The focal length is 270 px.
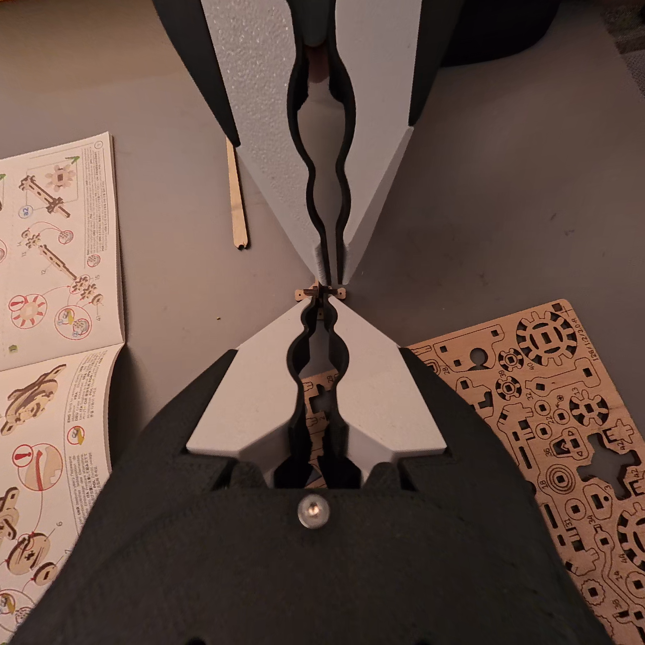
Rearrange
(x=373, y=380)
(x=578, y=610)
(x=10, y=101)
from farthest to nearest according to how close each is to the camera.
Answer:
(x=10, y=101) > (x=373, y=380) > (x=578, y=610)

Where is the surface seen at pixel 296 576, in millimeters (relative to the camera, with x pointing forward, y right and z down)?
(43, -4, 40)

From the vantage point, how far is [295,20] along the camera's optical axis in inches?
3.05

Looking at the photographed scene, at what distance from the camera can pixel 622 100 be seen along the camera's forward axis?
173mm

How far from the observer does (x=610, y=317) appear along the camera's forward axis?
5.76 inches

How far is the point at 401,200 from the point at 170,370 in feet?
0.564

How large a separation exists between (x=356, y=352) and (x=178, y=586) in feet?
0.226

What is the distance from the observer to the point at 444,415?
72 millimetres

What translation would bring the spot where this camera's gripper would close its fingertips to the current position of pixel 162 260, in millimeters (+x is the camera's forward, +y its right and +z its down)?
(17, -100, -25)

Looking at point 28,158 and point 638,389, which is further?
point 28,158

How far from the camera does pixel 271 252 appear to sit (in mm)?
166

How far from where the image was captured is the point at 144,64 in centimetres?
20.3

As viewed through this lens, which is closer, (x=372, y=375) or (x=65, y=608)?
(x=65, y=608)

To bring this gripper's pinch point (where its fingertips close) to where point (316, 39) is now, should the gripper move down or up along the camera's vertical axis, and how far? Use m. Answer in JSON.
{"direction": "up", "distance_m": 0.097}

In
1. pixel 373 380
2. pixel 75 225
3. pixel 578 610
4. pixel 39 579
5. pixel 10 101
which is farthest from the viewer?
pixel 10 101

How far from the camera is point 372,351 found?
0.095 meters

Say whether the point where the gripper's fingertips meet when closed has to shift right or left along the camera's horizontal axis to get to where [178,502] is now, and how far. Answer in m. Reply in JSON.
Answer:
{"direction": "left", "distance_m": 0.029}

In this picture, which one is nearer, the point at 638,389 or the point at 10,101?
the point at 638,389

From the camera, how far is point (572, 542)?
125 millimetres

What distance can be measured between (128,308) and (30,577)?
0.447 feet

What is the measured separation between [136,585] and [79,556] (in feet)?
0.051

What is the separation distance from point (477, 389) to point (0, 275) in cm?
29.3

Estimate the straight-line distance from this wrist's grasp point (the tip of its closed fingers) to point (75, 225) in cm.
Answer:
17.0

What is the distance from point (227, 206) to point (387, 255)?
107mm

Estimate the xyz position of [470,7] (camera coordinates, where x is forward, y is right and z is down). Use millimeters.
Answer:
(171, 93, -198)

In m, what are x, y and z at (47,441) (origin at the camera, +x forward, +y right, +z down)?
(0.133, -0.135, 0.059)

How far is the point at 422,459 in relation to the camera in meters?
0.063
